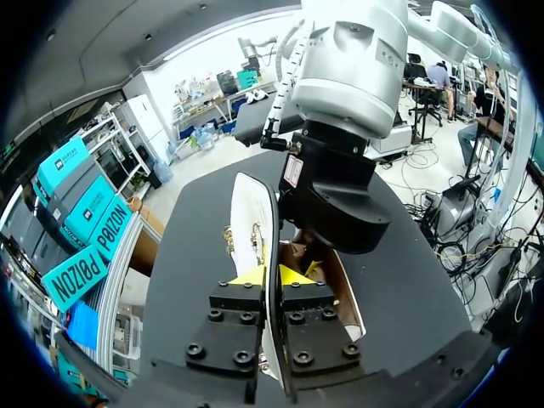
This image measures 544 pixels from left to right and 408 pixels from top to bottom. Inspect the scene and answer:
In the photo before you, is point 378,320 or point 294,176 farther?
point 378,320

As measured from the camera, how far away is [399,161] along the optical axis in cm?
151.6

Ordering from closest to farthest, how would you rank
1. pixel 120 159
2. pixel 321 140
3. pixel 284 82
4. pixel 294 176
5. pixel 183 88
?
1. pixel 284 82
2. pixel 321 140
3. pixel 294 176
4. pixel 120 159
5. pixel 183 88

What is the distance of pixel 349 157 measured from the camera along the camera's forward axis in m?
0.13

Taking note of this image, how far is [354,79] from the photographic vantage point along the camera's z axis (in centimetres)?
9.7

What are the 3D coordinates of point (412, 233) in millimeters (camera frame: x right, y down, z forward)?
(287, 62, 279)

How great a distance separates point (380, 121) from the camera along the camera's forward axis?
0.11 m

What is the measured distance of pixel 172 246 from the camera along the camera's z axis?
0.48 m

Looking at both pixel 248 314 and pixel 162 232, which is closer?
pixel 248 314

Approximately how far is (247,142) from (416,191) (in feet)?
4.70

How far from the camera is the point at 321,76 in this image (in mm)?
106

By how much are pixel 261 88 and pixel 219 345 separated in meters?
4.44

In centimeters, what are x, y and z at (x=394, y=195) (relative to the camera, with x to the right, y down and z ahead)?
(29.7, -1.8, 36.1)

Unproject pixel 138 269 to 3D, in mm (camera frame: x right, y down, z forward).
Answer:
(-921, 458, 927)

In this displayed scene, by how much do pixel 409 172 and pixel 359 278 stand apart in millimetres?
1676

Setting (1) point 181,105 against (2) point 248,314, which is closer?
(2) point 248,314

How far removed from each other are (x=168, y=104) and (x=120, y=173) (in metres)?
2.45

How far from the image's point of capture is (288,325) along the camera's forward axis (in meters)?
0.06

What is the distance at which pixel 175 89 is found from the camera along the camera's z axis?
3483 mm

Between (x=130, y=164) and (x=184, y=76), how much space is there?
259.9cm

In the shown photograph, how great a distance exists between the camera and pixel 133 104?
8.332 ft

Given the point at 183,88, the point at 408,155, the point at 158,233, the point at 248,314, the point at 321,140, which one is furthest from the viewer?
the point at 183,88

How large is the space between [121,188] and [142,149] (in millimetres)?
1083
